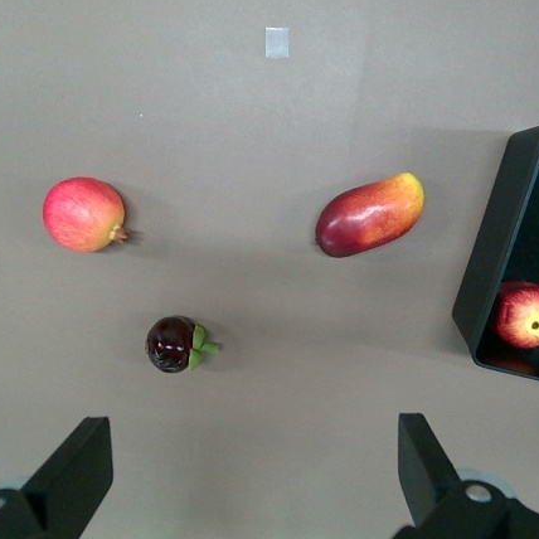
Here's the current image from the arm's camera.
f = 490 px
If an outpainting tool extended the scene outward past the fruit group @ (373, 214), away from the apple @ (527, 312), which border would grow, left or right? Left
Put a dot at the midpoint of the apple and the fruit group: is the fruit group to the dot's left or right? Left
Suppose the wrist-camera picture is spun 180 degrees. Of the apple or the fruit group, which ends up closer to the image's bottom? The fruit group
